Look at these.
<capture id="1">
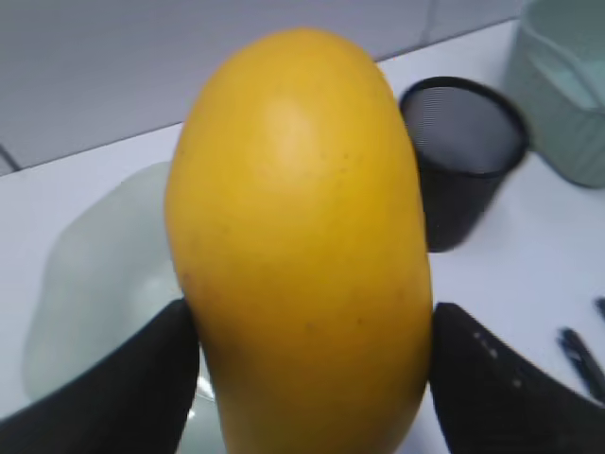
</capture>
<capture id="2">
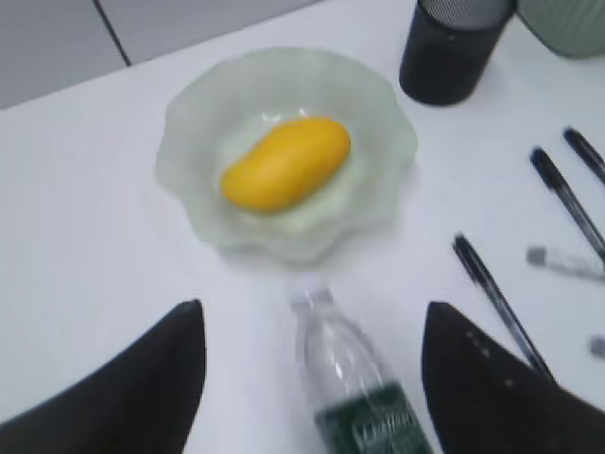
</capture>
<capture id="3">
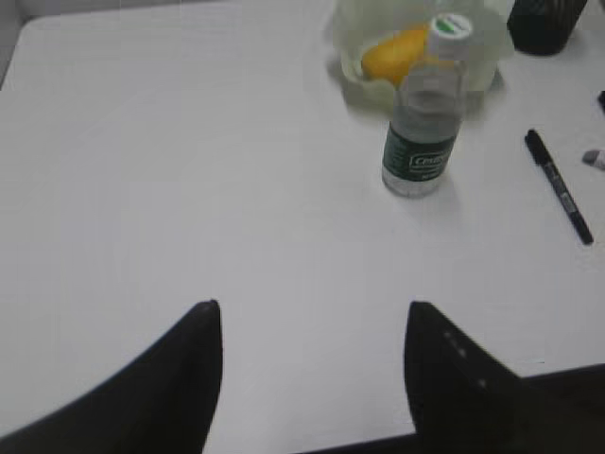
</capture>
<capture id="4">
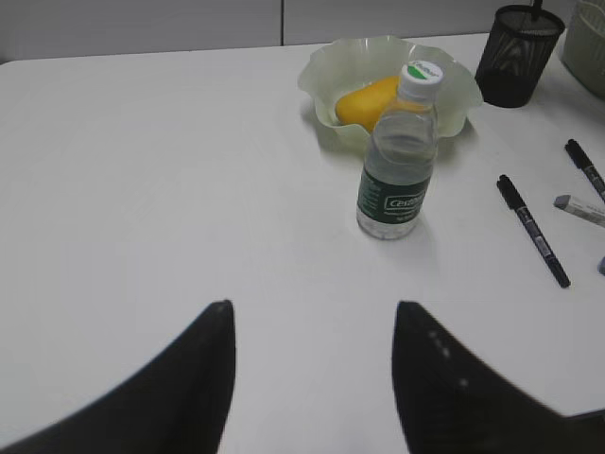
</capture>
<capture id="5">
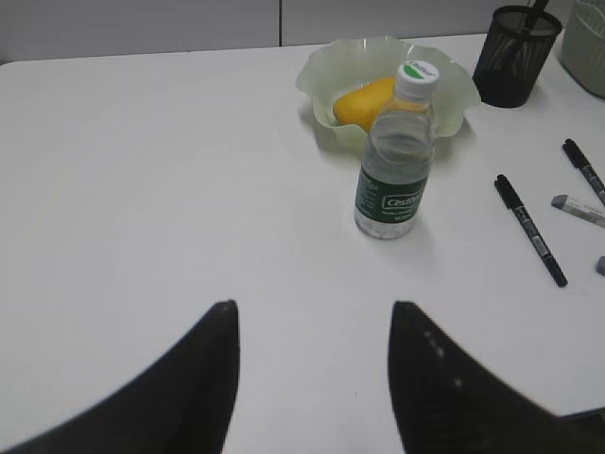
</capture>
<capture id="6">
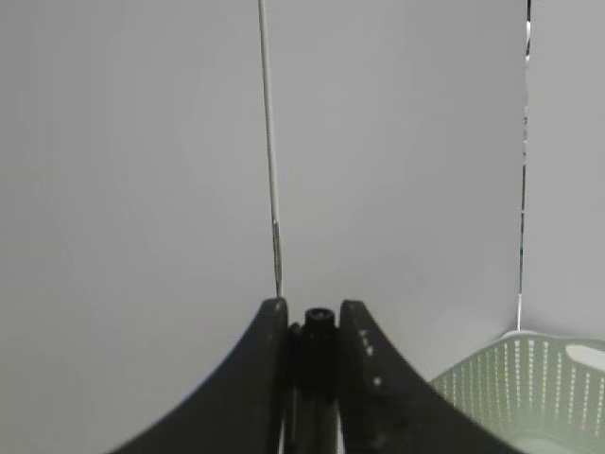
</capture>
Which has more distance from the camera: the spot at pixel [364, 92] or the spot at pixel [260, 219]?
The spot at pixel [364, 92]
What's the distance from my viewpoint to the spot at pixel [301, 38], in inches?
Roughly 12.3 in
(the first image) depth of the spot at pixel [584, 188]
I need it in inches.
Roughly 14.9 in
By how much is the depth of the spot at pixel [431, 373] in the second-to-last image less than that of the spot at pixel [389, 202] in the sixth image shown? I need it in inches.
12.5 in
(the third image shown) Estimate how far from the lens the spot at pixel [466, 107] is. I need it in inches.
Roughly 21.2 in
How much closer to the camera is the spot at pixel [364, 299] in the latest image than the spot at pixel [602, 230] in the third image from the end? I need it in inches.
3.0 in
